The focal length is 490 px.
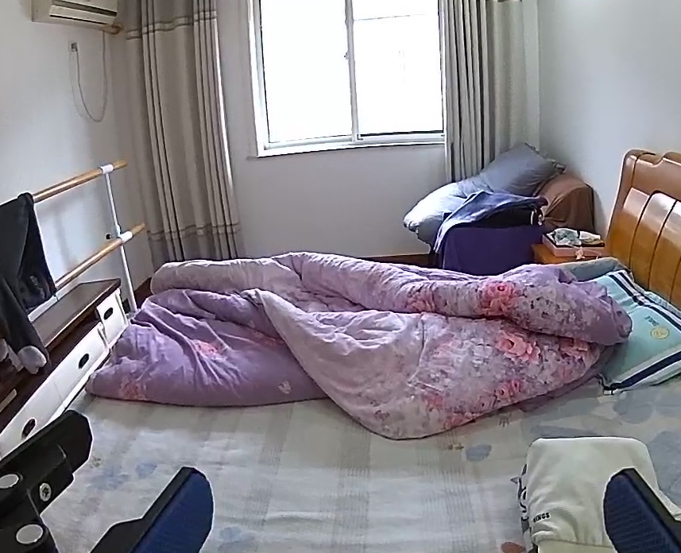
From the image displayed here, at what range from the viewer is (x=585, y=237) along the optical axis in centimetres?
224.5

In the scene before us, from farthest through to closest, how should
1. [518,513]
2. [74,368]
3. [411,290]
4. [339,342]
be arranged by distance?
[74,368], [411,290], [339,342], [518,513]

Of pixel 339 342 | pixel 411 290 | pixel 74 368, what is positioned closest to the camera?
pixel 339 342

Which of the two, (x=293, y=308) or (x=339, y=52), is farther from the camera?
(x=339, y=52)

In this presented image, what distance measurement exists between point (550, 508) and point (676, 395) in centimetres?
68.2

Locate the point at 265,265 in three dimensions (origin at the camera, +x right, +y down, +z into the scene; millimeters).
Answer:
(-286, -43, 1835)

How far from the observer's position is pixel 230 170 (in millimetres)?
3461

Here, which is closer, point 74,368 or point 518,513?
point 518,513

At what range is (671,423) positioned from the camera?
977 millimetres

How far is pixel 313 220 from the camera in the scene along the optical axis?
11.626 ft

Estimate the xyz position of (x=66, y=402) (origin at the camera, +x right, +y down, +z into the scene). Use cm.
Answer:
(-134.0, 55.3, 202.5)

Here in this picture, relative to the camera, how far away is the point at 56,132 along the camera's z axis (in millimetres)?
2554

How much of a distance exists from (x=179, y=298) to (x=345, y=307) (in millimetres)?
613

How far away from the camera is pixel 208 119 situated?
128.54 inches

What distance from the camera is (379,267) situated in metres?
1.660

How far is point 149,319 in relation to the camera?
1628 mm

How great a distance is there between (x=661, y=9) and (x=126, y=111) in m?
3.373

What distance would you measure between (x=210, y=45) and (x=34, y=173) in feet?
4.859

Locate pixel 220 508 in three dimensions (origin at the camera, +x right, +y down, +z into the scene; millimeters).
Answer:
(-267, 478, 924)

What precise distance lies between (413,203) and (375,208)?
0.274 meters

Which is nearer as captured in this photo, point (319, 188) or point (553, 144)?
point (553, 144)

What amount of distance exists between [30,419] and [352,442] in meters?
1.541

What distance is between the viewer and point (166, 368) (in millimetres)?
1349
